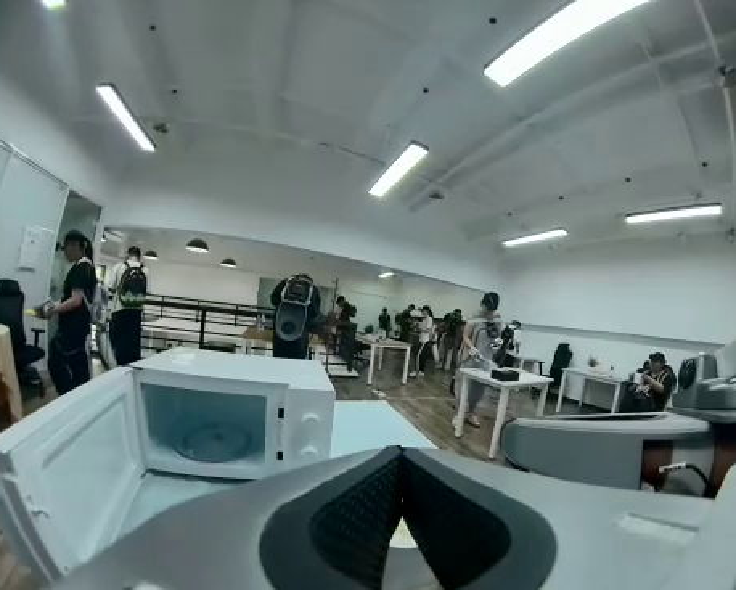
Q1. Give the depth of the point at (605, 222) relative to the camera. Report lengths in meters.
A1. 2.93 metres

Q2. Could you check which is nearer to the camera, the point at (182, 258) or the point at (462, 135)?
A2. the point at (462, 135)

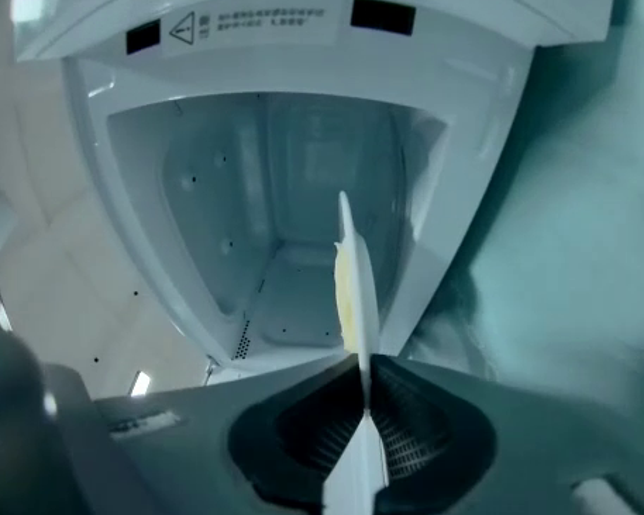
Q3. Give the depth of the point at (469, 362) relative to the camera. Report lengths in meters.
A3. 0.10 metres

Q4. Could you check which is nearer to the camera, the point at (546, 232) or the point at (299, 306)?
A4. the point at (546, 232)

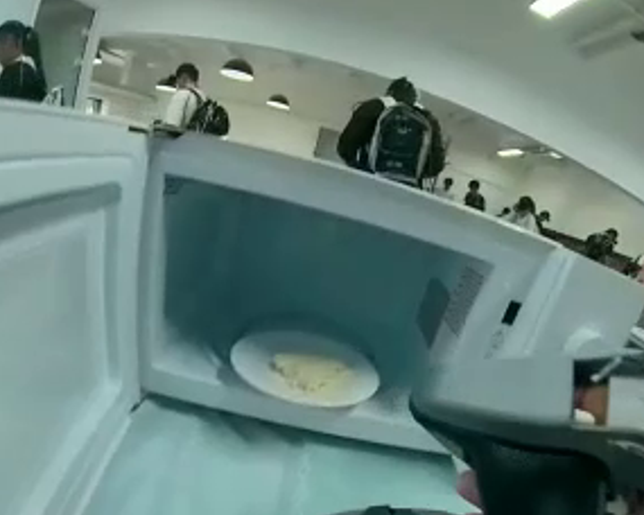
Q5. Give the depth of the point at (100, 479) relative to the camera. Report lengths in meters.
A5. 0.21 metres

Q6. Could you check which is nearer to the camera, the point at (480, 342) or the point at (588, 419)?
A6. the point at (588, 419)

